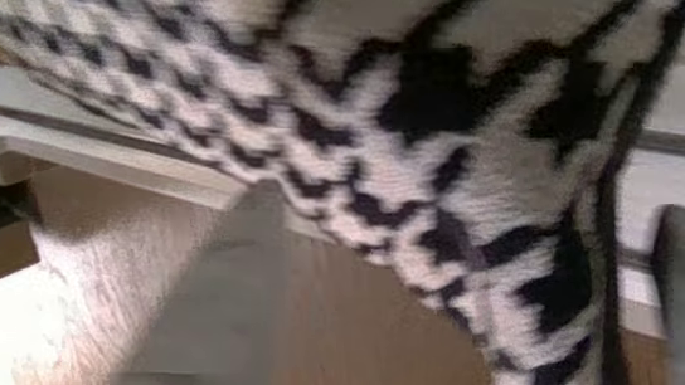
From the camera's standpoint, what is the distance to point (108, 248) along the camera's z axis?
0.69 meters

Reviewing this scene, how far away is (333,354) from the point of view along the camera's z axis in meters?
0.53

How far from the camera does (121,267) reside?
683mm

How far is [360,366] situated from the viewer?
51.2cm

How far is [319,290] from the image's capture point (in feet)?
1.68

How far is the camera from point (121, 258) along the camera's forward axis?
2.219ft

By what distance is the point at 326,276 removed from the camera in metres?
0.50
